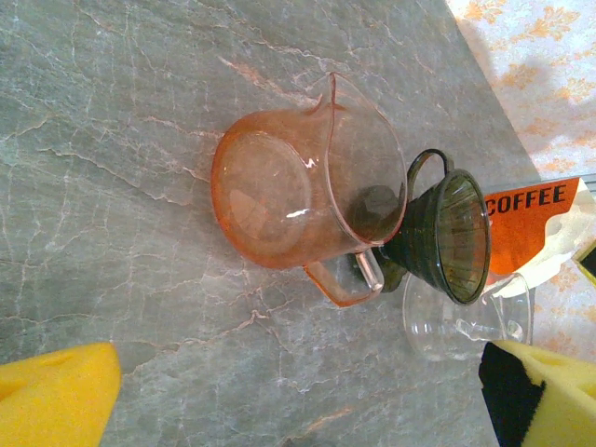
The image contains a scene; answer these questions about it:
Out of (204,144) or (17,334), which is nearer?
(17,334)

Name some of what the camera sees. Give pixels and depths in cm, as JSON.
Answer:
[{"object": "dark green ribbed dripper", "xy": [447, 237], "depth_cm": 32.6}, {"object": "orange pitcher", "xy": [298, 191], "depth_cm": 22.5}]

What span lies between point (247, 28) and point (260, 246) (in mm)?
151

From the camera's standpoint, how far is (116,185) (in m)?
0.187

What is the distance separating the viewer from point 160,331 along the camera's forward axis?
19.9 centimetres

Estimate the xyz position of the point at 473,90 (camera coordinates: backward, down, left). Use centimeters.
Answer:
(-54.0, -19.8, -26.7)

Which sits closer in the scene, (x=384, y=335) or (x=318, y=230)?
(x=318, y=230)

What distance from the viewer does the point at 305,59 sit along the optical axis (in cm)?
29.0

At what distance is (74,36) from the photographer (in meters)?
0.177

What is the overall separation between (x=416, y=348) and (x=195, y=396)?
0.243m

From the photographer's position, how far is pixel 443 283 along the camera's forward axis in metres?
0.255

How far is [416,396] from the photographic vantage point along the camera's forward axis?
380 mm

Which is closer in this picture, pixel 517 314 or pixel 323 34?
pixel 323 34

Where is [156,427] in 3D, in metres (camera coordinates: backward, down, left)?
(-0.194, 0.109, 0.073)

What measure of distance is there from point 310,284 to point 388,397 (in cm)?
15.6

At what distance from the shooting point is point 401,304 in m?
0.369

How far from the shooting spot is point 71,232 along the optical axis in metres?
0.172

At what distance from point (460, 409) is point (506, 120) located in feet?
1.589
